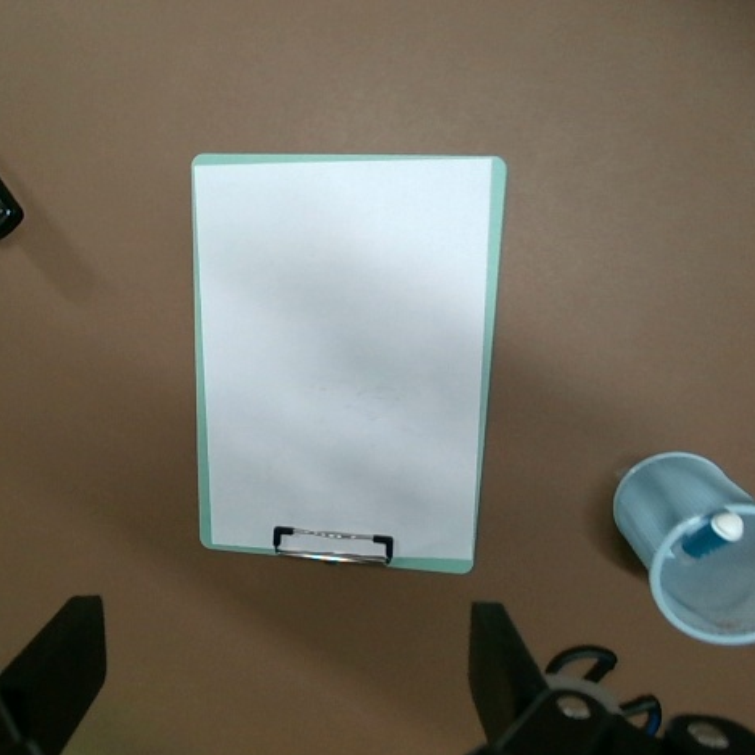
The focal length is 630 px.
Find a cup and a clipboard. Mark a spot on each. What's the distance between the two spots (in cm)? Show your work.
Cup: pixel (733, 564), depth ≈ 41.5 cm
Clipboard: pixel (346, 269), depth ≈ 45.1 cm
Offset across the image ≈ 33.0 cm
Depth offset = 45.1 - 41.5 = 3.6 cm
Total distance = √(offset across the image² + depth offset²) = √(33.0² + 3.6²) = 33.2 cm
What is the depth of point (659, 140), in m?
0.403
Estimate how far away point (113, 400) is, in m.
0.505
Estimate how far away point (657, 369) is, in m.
0.434
